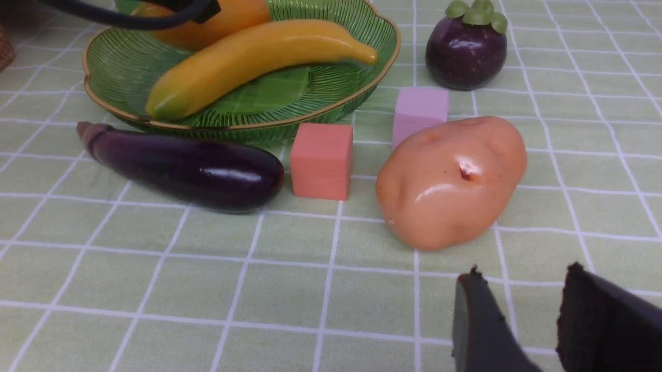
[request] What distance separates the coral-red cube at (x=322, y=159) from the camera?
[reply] Depth: 27.0 centimeters.
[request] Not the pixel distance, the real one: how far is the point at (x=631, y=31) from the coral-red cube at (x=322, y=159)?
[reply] Around 36.2 centimeters, point to point.
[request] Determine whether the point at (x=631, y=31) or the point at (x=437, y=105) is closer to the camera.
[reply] The nearer one is the point at (x=437, y=105).
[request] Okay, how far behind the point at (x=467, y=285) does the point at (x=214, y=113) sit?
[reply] About 25.5 centimeters.
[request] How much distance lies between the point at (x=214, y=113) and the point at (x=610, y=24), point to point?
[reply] Around 38.7 centimeters.
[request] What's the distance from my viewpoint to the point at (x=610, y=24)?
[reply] Estimated at 45.8 centimeters.
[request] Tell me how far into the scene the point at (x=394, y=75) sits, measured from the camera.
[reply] 40.2 centimeters.
